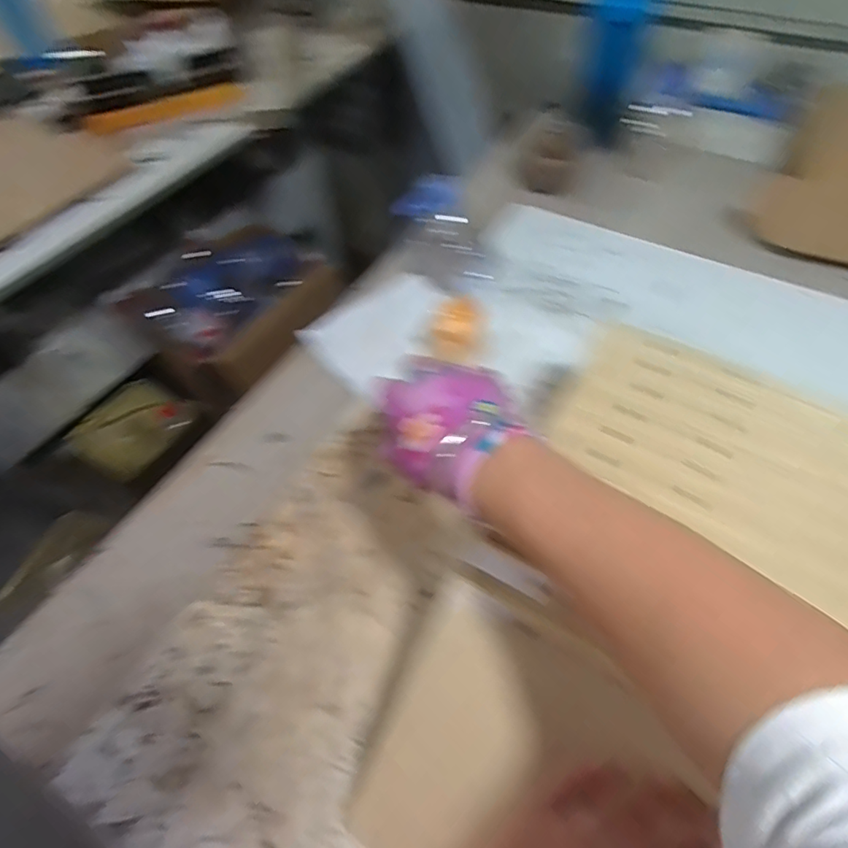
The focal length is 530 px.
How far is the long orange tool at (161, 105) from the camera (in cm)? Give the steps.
Opposite edges: (82, 128), (243, 91)
True size parallel to the image plane ≈ 33.7 cm
Size in pixels = sqrt((243 - 82)^2 + (128 - 91)^2) = 165 px
Distance = focal length * true size / size in pixels = 530 * 33.7 / 165 = 108.2 cm
